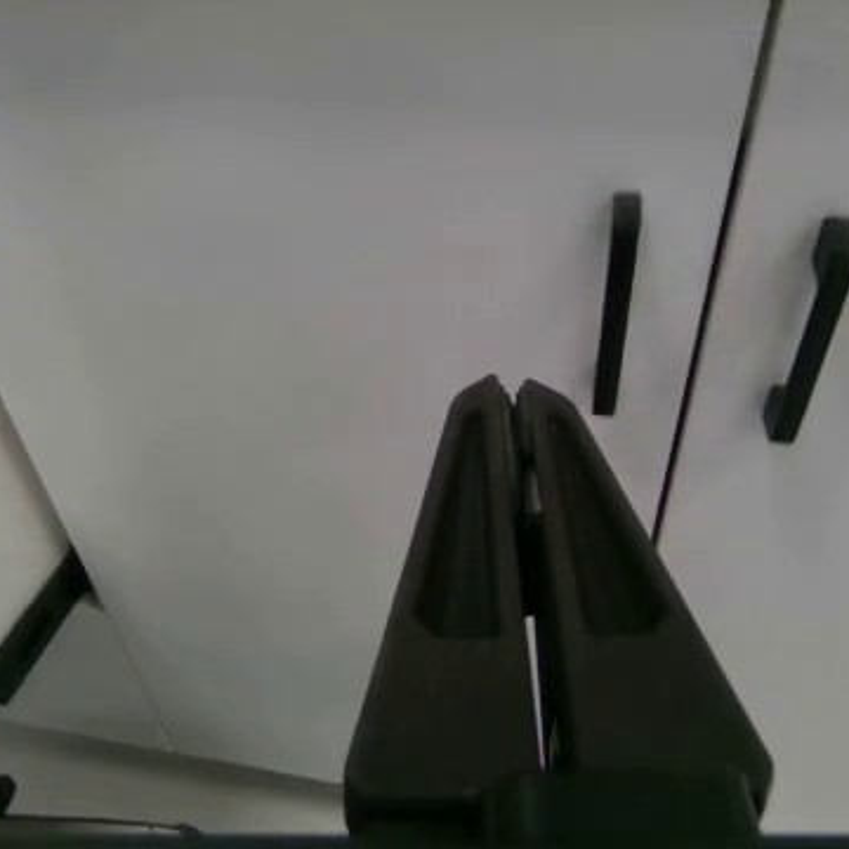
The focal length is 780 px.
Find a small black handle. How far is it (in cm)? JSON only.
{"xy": [836, 246], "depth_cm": 26.1}
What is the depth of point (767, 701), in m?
0.464
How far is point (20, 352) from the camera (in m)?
0.407
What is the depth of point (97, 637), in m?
0.590
